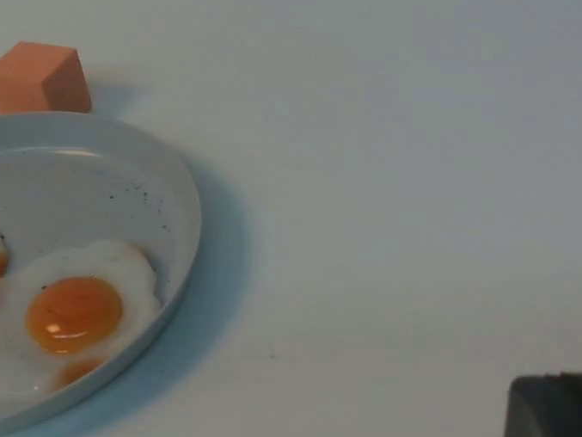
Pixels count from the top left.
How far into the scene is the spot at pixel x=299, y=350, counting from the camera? Around 318 mm.
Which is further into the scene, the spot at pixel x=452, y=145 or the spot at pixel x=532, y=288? The spot at pixel x=452, y=145.
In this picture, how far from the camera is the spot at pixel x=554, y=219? Around 366 mm.
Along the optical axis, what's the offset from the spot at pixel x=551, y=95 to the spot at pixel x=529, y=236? Around -76 mm.
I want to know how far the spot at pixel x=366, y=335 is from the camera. Around 322 mm.
